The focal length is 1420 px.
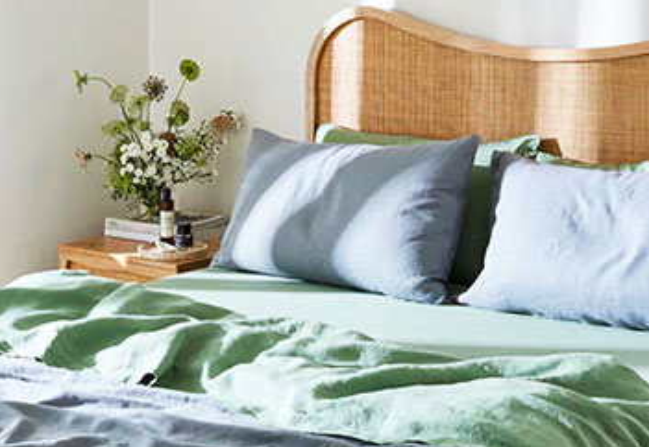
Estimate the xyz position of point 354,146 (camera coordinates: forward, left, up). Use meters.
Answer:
(3.74, -0.08, 0.20)

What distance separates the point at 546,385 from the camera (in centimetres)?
238

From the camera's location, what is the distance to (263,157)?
12.8 ft

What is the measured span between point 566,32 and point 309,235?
0.86 meters

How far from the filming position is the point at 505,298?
10.8 feet

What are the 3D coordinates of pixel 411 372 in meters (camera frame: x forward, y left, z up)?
(2.49, -0.15, -0.26)

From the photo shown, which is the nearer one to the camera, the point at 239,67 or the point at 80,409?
the point at 80,409

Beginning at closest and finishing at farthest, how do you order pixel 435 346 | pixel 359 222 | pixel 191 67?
pixel 435 346 → pixel 359 222 → pixel 191 67

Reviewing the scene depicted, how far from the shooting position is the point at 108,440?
2.30m

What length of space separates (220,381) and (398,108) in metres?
1.67

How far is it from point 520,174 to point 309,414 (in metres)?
1.28

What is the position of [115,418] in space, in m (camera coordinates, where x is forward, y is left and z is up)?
(2.37, 0.35, -0.32)

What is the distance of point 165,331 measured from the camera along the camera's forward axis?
2745 millimetres

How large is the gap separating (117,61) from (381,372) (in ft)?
7.98

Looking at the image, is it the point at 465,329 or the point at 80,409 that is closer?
the point at 80,409

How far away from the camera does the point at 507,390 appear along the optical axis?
235cm

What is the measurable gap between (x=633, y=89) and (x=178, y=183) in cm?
158

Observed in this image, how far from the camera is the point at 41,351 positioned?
2.81 m

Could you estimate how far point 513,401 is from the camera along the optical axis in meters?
2.29

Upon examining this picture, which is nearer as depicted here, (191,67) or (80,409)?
(80,409)

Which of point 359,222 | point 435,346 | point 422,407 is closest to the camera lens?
point 422,407

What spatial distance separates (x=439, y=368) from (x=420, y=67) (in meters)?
1.63

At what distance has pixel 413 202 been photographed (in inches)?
138
